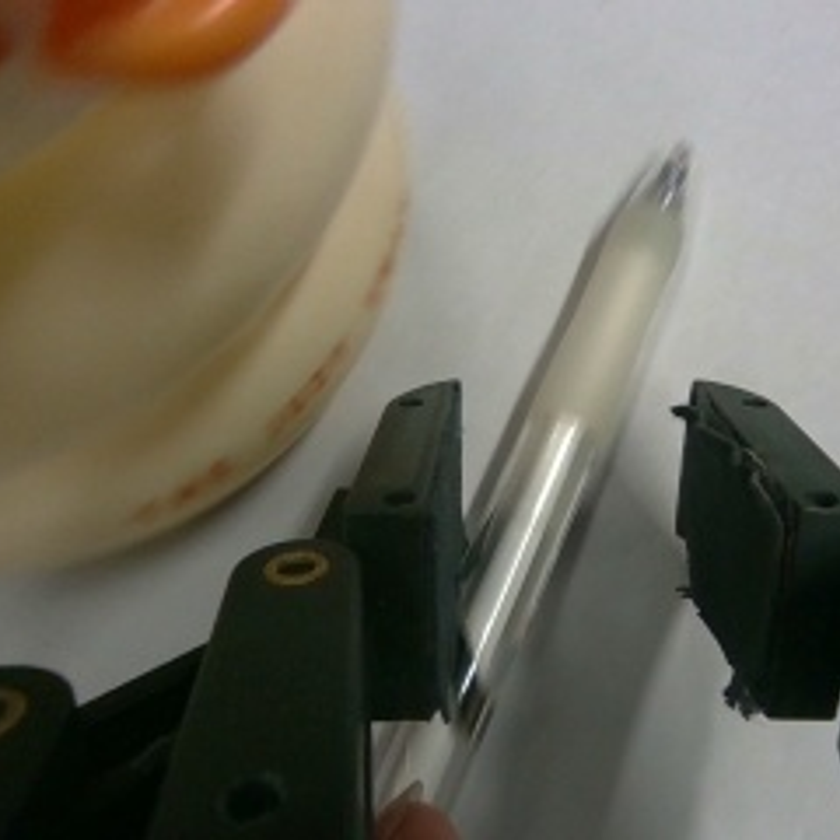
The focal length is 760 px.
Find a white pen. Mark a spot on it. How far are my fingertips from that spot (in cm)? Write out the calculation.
Where the fingertips would meet: at (568, 472), depth ~ 11.4 cm
White pen: at (551, 453), depth ~ 11.2 cm
Forward = object depth - fingertip depth = 11.2 - 11.4 = -0.2 cm
Right of the fingertips ~ -0.3 cm
Down from the fingertips ~ -0.3 cm
Distance = sqrt(forward**2 + right**2 + down**2) = sqrt((-0.2)**2 + (-0.3)**2 + (-0.3)**2) = 0.5 cm
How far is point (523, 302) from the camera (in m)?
0.121
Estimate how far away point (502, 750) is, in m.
0.102
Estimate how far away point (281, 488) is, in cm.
11.0
